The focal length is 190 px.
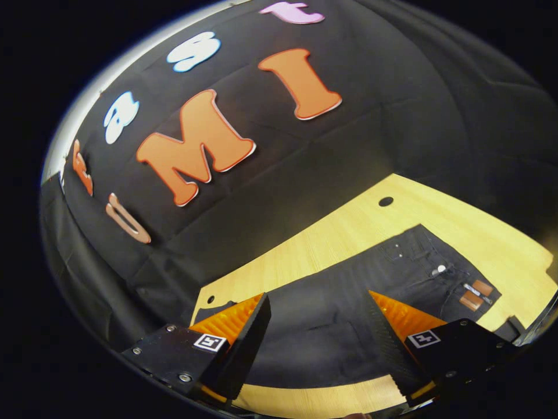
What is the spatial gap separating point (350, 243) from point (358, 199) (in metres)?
0.264

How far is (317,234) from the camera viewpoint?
660 mm

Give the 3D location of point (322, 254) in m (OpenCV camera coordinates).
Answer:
(0.133, 0.157, 0.549)

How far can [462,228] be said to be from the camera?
279 millimetres

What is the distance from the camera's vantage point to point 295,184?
63.1 centimetres

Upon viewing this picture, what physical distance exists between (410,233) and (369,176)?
34.8cm

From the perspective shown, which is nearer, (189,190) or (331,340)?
(331,340)

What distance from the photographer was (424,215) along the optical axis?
40.5 centimetres

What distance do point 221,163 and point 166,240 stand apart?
450 mm

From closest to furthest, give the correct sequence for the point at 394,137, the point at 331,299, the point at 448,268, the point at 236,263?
the point at 448,268, the point at 331,299, the point at 394,137, the point at 236,263

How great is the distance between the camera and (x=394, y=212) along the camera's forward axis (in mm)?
502

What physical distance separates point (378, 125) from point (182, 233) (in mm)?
881

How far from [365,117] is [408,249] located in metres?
0.516

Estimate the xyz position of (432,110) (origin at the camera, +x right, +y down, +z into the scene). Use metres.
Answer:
(0.613, -0.493, 0.473)

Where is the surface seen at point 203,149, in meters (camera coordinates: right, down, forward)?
(-0.243, -0.211, 0.525)

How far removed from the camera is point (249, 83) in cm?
45.0

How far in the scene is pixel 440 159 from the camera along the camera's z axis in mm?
534

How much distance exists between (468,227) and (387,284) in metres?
0.263

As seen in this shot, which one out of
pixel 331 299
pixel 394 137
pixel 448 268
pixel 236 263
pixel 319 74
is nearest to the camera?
pixel 448 268

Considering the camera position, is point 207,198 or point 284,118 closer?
point 284,118

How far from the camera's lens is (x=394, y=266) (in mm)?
338

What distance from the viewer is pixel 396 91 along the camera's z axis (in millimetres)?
465

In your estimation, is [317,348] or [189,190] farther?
[189,190]
